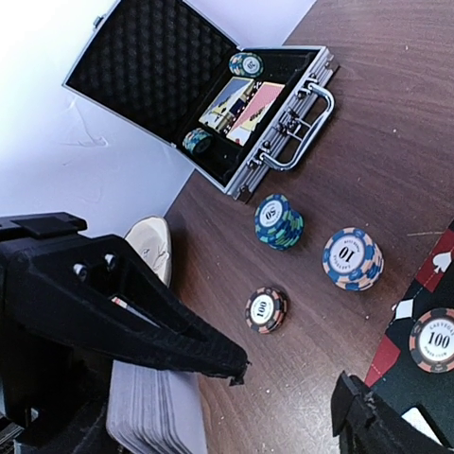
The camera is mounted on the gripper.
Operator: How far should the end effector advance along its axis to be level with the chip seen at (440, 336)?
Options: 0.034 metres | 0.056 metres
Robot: 0.056 metres
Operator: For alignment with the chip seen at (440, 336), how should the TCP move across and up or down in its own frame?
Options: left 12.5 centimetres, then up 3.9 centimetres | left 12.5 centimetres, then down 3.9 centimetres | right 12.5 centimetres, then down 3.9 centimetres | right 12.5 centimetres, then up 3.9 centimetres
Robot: right 12.5 centimetres, then down 3.9 centimetres
